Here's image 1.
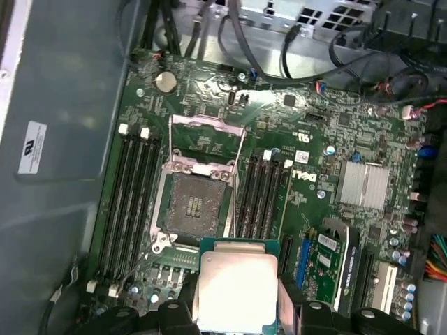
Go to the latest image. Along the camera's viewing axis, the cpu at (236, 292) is 0.147 meters out.
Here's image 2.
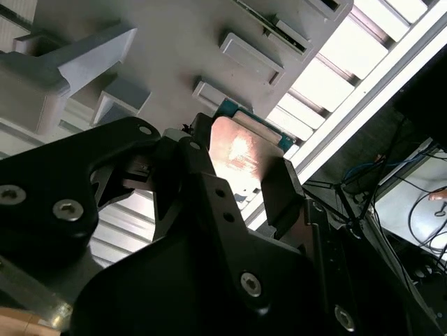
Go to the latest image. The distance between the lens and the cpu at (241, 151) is 0.145 meters.
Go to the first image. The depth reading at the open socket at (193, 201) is 0.266 meters.
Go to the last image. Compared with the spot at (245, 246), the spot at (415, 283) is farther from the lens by 1.607 meters.
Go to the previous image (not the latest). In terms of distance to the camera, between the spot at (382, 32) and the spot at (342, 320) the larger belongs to the spot at (382, 32).
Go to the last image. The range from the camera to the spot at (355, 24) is 0.231 meters.
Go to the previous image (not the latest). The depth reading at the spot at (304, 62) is 0.291 meters.
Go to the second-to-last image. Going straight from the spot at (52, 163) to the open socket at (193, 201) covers 0.125 meters.
